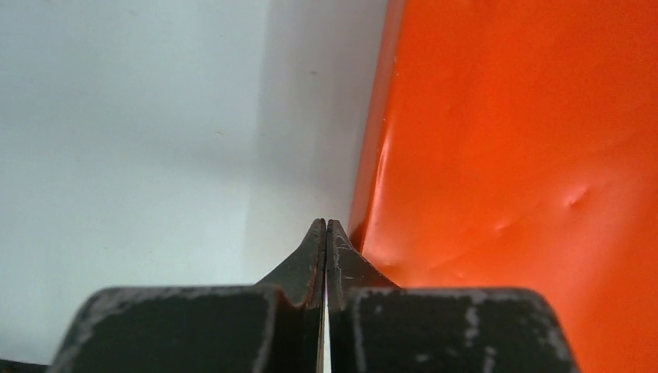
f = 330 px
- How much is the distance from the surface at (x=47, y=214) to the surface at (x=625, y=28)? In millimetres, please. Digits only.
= 324
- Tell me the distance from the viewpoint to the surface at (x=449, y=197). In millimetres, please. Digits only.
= 176
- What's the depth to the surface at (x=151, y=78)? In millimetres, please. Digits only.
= 175
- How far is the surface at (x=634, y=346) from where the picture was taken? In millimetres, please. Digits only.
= 191
